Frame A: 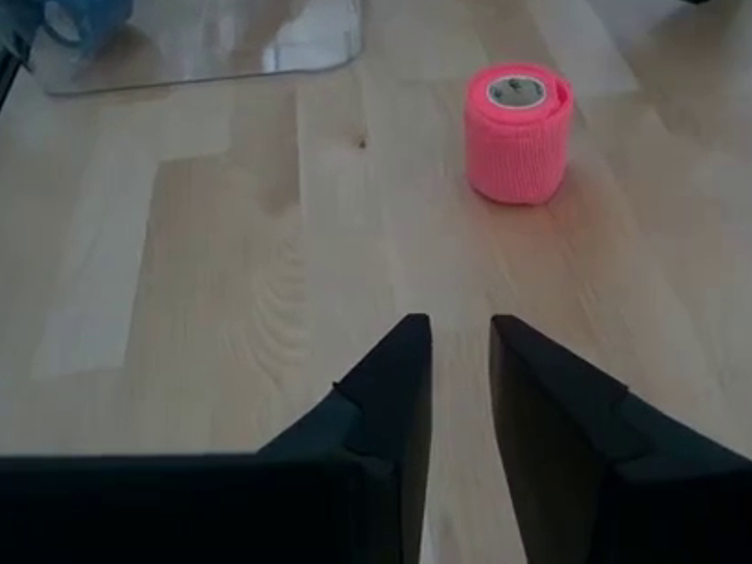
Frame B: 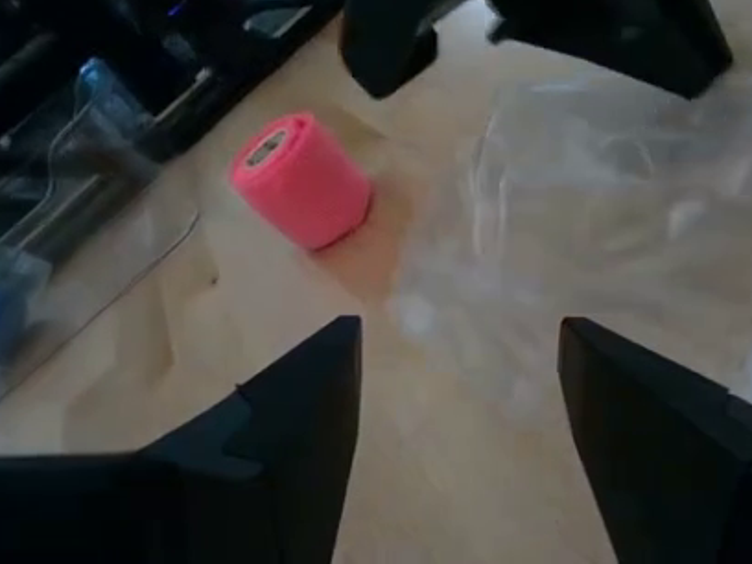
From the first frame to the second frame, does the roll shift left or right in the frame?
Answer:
left
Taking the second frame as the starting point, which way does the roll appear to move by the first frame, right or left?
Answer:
right
